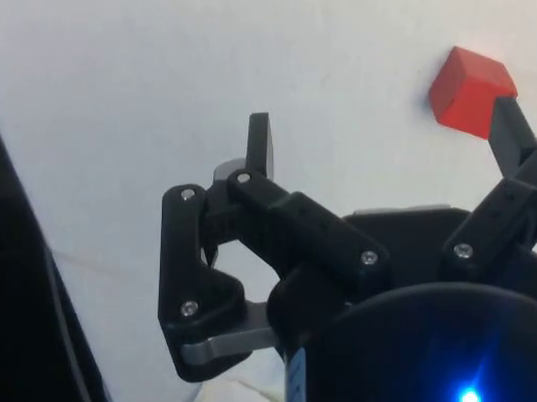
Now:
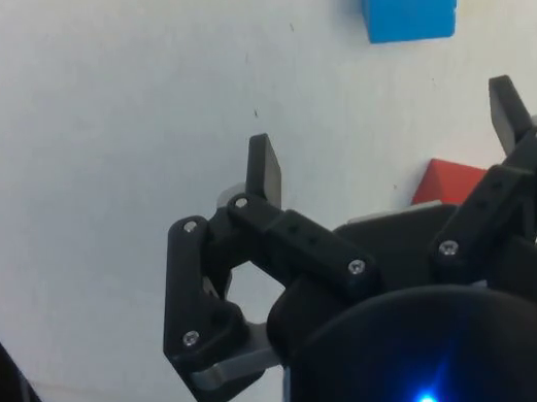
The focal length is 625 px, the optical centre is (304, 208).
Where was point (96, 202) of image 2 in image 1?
[146, 62]
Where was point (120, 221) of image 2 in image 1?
[164, 84]
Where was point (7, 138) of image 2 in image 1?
out of view
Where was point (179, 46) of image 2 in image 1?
out of view
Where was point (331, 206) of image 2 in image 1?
[358, 88]
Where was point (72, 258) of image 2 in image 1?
[114, 118]
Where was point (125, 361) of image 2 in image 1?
[145, 232]
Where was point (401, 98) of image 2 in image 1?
out of view
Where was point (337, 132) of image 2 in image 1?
[375, 13]
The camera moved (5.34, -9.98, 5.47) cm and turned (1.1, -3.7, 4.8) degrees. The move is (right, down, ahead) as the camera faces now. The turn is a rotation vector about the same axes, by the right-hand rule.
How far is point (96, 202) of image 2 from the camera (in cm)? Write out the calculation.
In image 1: (146, 62)
Lens distortion: small
Without the rotation = (146, 62) rotated by (-1.1, 3.7, -4.8) degrees = (178, 88)
Shift in y = 88 - 202 = -114 px
Pixels from centre = 88 - 208 = -120 px
Depth = (focal length * move down - pixels from centre * move ahead) / shift = (625 * (-9.98) - (-120) * 5.47) / (-114) = (-6237.5 - (-656.4)) / (-114) = -5581.1 / (-114) = 49.0 cm
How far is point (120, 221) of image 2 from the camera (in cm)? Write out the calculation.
In image 1: (164, 84)
Lens distortion: small
Without the rotation = (164, 84) rotated by (-1.1, 3.7, -4.8) degrees = (197, 108)
Shift in y = 108 - 221 = -113 px
Pixels from centre = 108 - 208 = -100 px
Depth = (focal length * move down - pixels from centre * move ahead) / shift = (625 * (-9.98) - (-100) * 5.47) / (-113) = (-6237.5 - (-547)) / (-113) = -5690.5 / (-113) = 50.4 cm
